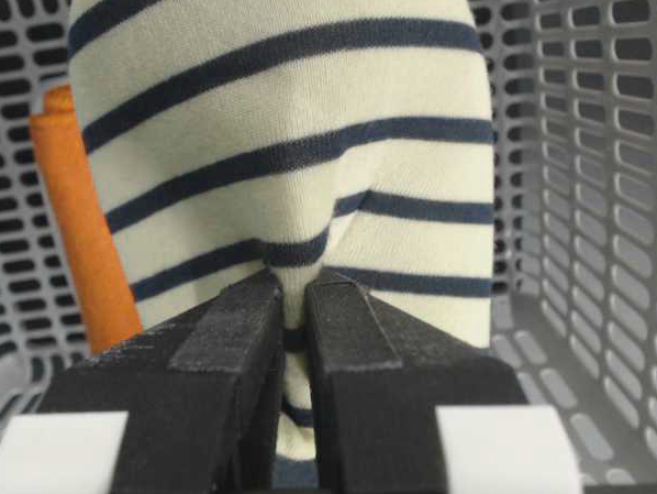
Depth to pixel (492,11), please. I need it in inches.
14.9
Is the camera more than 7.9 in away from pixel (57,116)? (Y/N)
Y
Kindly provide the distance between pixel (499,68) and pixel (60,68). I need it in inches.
9.1
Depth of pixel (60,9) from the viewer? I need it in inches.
13.7
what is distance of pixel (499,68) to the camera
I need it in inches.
15.0
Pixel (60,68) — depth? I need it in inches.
14.0
